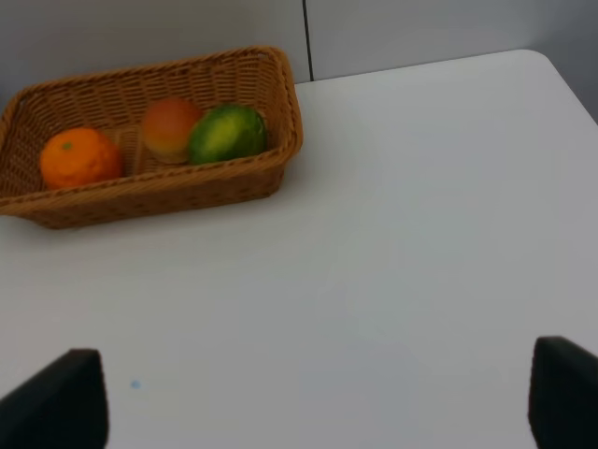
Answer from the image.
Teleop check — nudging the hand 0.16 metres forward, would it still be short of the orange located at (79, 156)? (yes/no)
yes
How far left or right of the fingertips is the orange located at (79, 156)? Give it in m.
left: 0.197 metres
